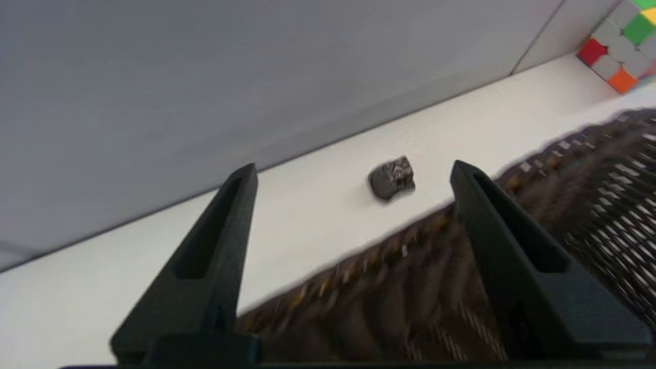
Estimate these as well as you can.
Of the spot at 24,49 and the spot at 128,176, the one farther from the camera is the spot at 128,176.
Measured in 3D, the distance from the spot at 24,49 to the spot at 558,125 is 36 centimetres.
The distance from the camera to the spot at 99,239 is 25 centimetres.
